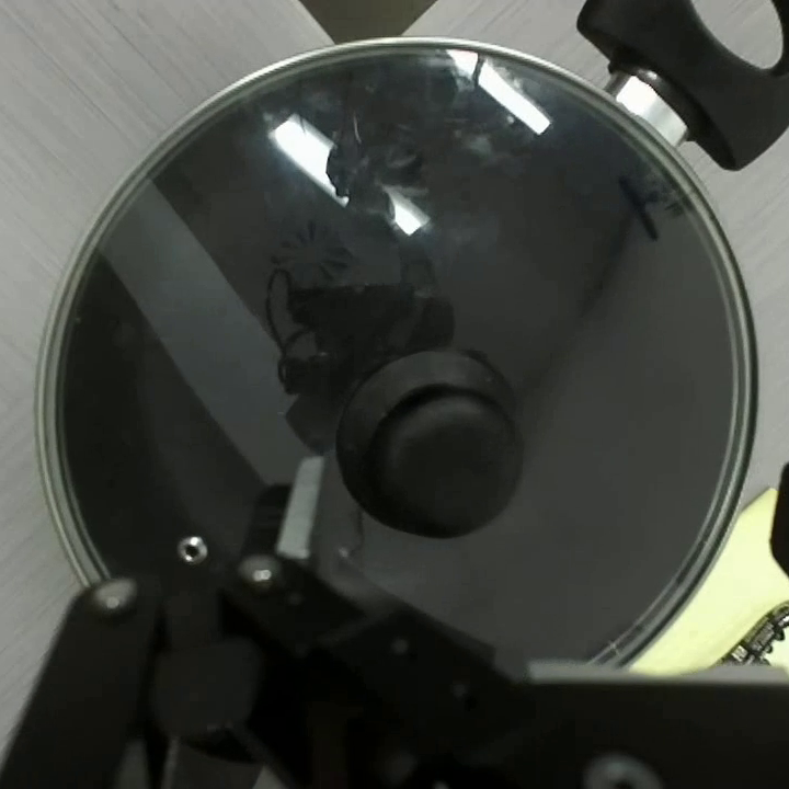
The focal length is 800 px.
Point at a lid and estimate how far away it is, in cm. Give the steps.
Position in the image: (412, 209)
Opposite edges: (69, 276), (753, 393)
Size in pixels = sqrt((753 - 69)**2 + (393 - 276)**2) = 694 px
Actual size ~ 23.4 cm
Distance from the camera = focal length * actual size / size in pixels = 800 * 23.4 / 694 = 27.0 cm
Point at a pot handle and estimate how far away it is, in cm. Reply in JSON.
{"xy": [738, 102], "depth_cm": 26.8}
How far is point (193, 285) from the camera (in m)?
0.263
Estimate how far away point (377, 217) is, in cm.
25.6
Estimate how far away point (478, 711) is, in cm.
8.3
